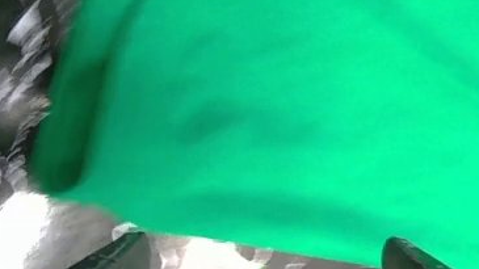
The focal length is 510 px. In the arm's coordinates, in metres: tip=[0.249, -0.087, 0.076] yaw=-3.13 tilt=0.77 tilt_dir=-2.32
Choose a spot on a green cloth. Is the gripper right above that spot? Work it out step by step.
Green cloth: at (324, 58)
Going straight down, the gripper lands at: (174, 183)
Gap right in the picture ~ 0.076 m
Gap up in the picture ~ 0.043 m
Picture right, in the arm's axes = (cos(yaw), sin(yaw)) = (cos(-3.13), sin(-3.13)) = (-1.000, -0.012)
Picture up, in the arm's axes = (-sin(yaw), cos(yaw)) = (0.012, -1.000)
Move = gap right * picture right + gap up * picture up = 0.076 * (-1.000, -0.012) + 0.043 * (0.012, -1.000) = (-0.075, -0.044) m
Goal = tip + move = (0.249, -0.087) + (-0.075, -0.044) = (0.174, -0.131) m
Distance to move = sqrt((-0.075)**2 + (-0.044)**2) = 0.087 m
Lined up (within 0.02 m)? 0.087 >= 0.02, so no
